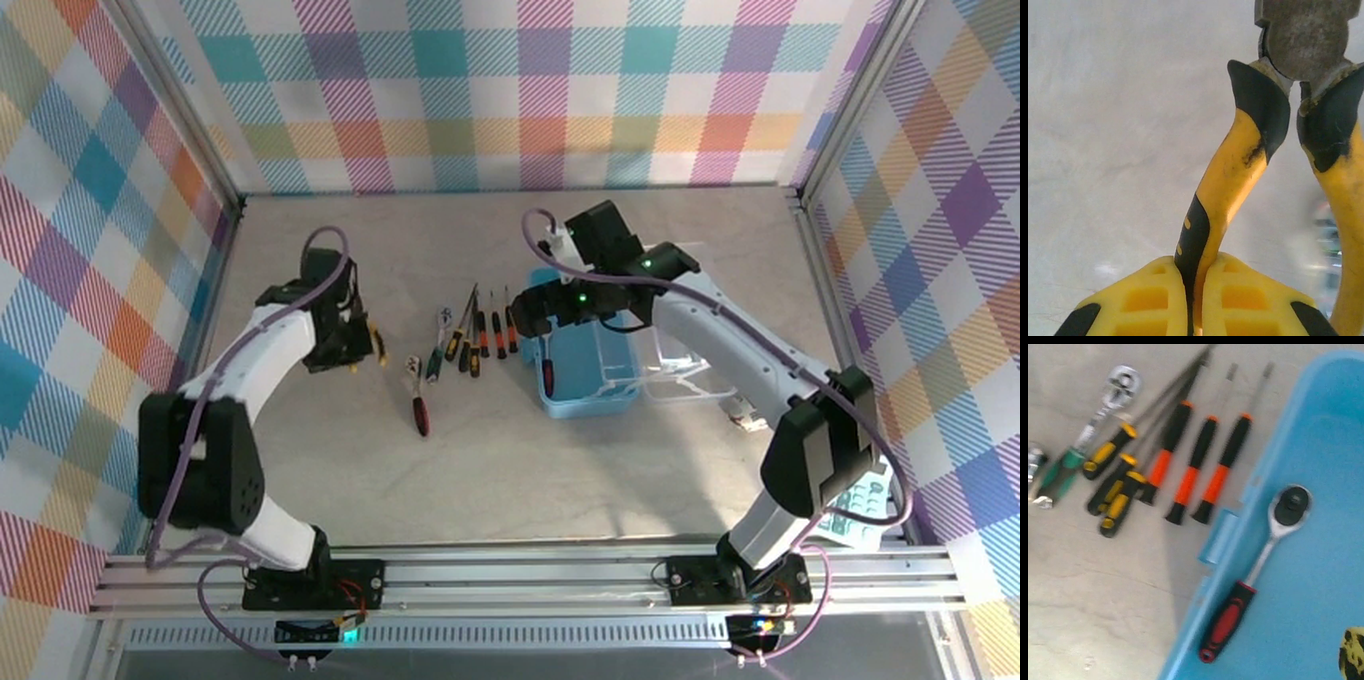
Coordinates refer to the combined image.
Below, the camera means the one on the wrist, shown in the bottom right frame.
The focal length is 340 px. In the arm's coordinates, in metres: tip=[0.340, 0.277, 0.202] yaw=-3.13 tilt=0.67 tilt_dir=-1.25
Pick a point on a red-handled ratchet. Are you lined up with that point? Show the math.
Red-handled ratchet: at (1255, 569)
Going straight down, the gripper lands at: (1222, 604)
Gap right in the image ≈ 0.024 m
Gap up in the image ≈ 0.026 m
Image right, in the arm's axes = (cos(yaw), sin(yaw)) = (cos(-3.13), sin(-3.13)) = (-1.000, -0.012)
Image up, in the arm's axes = (-sin(yaw), cos(yaw)) = (0.012, -1.000)
Move = gap right × image right + gap up × image up = 0.024 × (-1.000, -0.012) + 0.026 × (0.012, -1.000) = (-0.024, -0.026) m
New position = tip + move = (0.340, 0.277) + (-0.024, -0.026) = (0.316, 0.251) m
Length of the move = √((-0.024)² + (-0.026)²) = 0.035 m
Lined up (within 0.02 m)? 0.035 ≥ 0.02, so no
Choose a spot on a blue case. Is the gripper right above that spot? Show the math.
Blue case: at (1359, 440)
Going straight down, the gripper lands at: (1222, 604)
Gap right in the image ≈ 0.106 m
Gap up in the image ≈ 0.122 m
Image right, in the arm's axes = (cos(yaw), sin(yaw)) = (cos(-3.13), sin(-3.13)) = (-1.000, -0.012)
Image up, in the arm's axes = (-sin(yaw), cos(yaw)) = (0.012, -1.000)
Move = gap right × image right + gap up × image up = 0.106 × (-1.000, -0.012) + 0.122 × (0.012, -1.000) = (-0.105, -0.123) m
New position = tip + move = (0.340, 0.277) + (-0.105, -0.123) = (0.235, 0.154) m
Length of the move = √((-0.105)² + (-0.123)²) = 0.162 m
Lined up (within 0.02 m)? 0.162 ≥ 0.02, so no
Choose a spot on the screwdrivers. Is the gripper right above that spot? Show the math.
Screwdrivers: at (1195, 459)
Going straight down, the gripper lands at: (1222, 604)
Gap right in the image ≈ -0.019 m
Gap up in the image ≈ 0.116 m
Image right, in the arm's axes = (cos(yaw), sin(yaw)) = (cos(-3.13), sin(-3.13)) = (-1.000, -0.012)
Image up, in the arm's axes = (-sin(yaw), cos(yaw)) = (0.012, -1.000)
Move = gap right × image right + gap up × image up = -0.019 × (-1.000, -0.012) + 0.116 × (0.012, -1.000) = (0.020, -0.116) m
New position = tip + move = (0.340, 0.277) + (0.020, -0.116) = (0.360, 0.161) m
Length of the move = √(0.020² + (-0.116)²) = 0.118 m
Lined up (within 0.02 m)? 0.118 ≥ 0.02, so no
